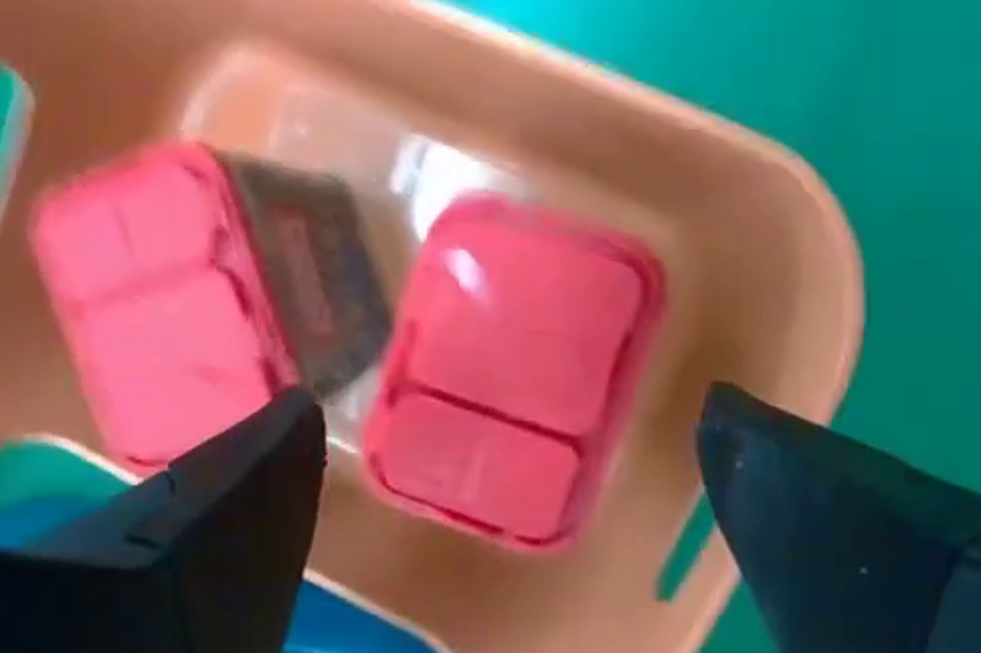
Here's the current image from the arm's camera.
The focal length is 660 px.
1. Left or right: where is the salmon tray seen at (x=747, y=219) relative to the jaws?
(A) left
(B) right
(B)
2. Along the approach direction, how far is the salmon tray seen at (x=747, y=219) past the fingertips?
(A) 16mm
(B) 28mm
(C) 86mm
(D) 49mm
(D)
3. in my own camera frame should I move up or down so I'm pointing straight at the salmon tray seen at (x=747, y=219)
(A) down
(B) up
(B)
